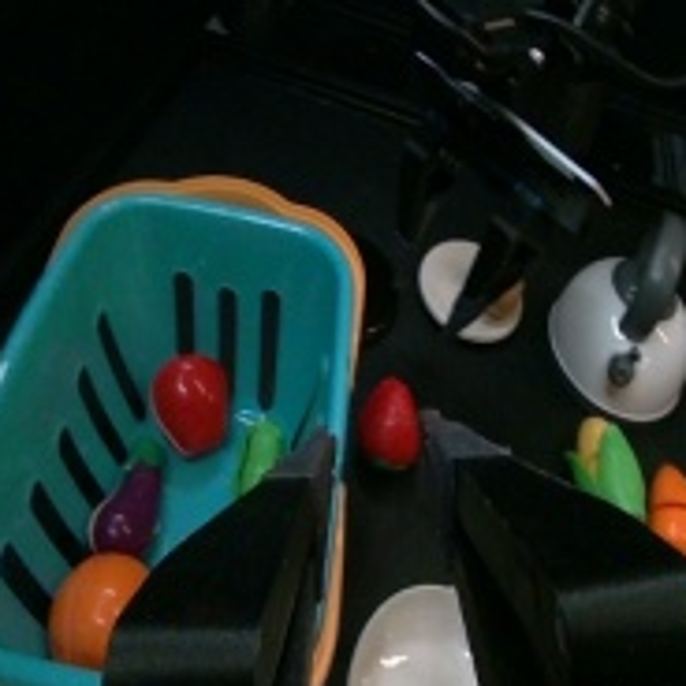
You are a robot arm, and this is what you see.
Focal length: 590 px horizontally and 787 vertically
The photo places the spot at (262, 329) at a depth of 420 mm.
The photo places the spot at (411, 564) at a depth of 409 mm.
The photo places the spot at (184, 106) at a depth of 650 mm.
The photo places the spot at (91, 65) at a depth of 561 mm.
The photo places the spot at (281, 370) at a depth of 429 mm.
